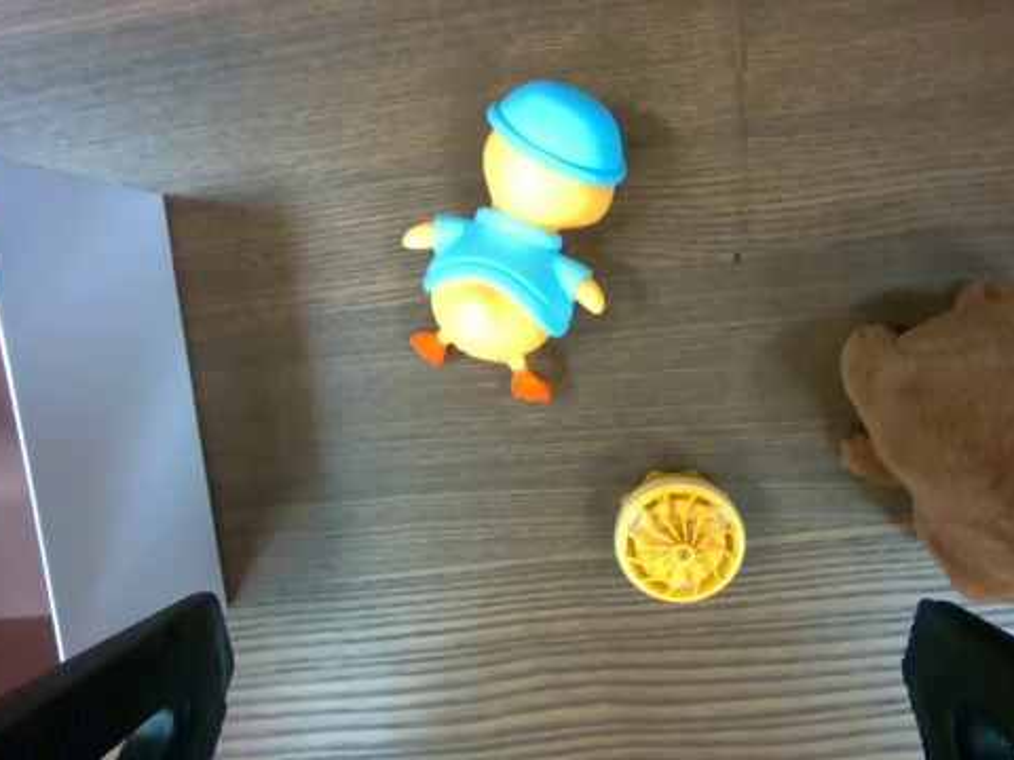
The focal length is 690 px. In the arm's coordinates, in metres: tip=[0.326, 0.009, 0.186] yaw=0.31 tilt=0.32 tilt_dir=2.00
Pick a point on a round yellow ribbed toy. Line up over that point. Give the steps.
Round yellow ribbed toy: at (679, 526)
Going straight down, the gripper lands at: (592, 408)
Gap right in the image ≈ 0.035 m
Gap up in the image ≈ -0.043 m
Image right, in the arm's axes = (cos(yaw), sin(yaw)) = (cos(0.31), sin(0.31)) = (0.952, 0.305)
Image up, in the arm's axes = (-sin(yaw), cos(yaw)) = (-0.305, 0.952)
Move = gap right × image right + gap up × image up = 0.035 × (0.952, 0.305) + (-0.043) × (-0.305, 0.952) = (0.046, -0.030) m
New position = tip + move = (0.326, 0.009) + (0.046, -0.030) = (0.372, -0.021) m
Distance to move = √(0.046² + (-0.030)²) = 0.055 m
Lined up before the move (within 0.02 m)? 0.055 ≥ 0.02, so no
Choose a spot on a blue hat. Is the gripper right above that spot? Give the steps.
Blue hat: at (552, 119)
Going straight down, the gripper lands at: (592, 408)
Gap right in the image ≈ -0.014 m
Gap up in the image ≈ 0.107 m
Image right, in the arm's axes = (cos(yaw), sin(yaw)) = (cos(0.31), sin(0.31)) = (0.952, 0.305)
Image up, in the arm's axes = (-sin(yaw), cos(yaw)) = (-0.305, 0.952)
Move = gap right × image right + gap up × image up = -0.014 × (0.952, 0.305) + 0.107 × (-0.305, 0.952) = (-0.046, 0.098) m
New position = tip + move = (0.326, 0.009) + (-0.046, 0.098) = (0.280, 0.107) m
Distance to move = √((-0.046)² + 0.098²) = 0.108 m
Lined up (within 0.02 m)? 0.108 ≥ 0.02, so no
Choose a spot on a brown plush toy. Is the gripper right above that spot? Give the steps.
Brown plush toy: at (1008, 397)
Going straight down, the gripper lands at: (592, 408)
Gap right in the image ≈ 0.125 m
Gap up in the image ≈ 0.018 m
Image right, in the arm's axes = (cos(yaw), sin(yaw)) = (cos(0.31), sin(0.31)) = (0.952, 0.305)
Image up, in the arm's axes = (-sin(yaw), cos(yaw)) = (-0.305, 0.952)
Move = gap right × image right + gap up × image up = 0.125 × (0.952, 0.305) + 0.018 × (-0.305, 0.952) = (0.114, 0.055) m
New position = tip + move = (0.326, 0.009) + (0.114, 0.055) = (0.440, 0.064) m
Distance to move = √(0.114² + 0.055²) = 0.127 m
Lined up (within 0.02 m)? 0.127 ≥ 0.02, so no
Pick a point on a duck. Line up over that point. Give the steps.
Duck: at (505, 286)
Going straight down, the gripper lands at: (592, 408)
Gap right in the image ≈ -0.030 m
Gap up in the image ≈ 0.051 m
Image right, in the arm's axes = (cos(yaw), sin(yaw)) = (cos(0.31), sin(0.31)) = (0.952, 0.305)
Image up, in the arm's axes = (-sin(yaw), cos(yaw)) = (-0.305, 0.952)
Move = gap right × image right + gap up × image up = -0.030 × (0.952, 0.305) + 0.051 × (-0.305, 0.952) = (-0.044, 0.039) m
New position = tip + move = (0.326, 0.009) + (-0.044, 0.039) = (0.282, 0.048) m
Distance to move = √((-0.044)² + 0.039²) = 0.059 m
Lined up before the move (within 0.02 m)? 0.059 ≥ 0.02, so no
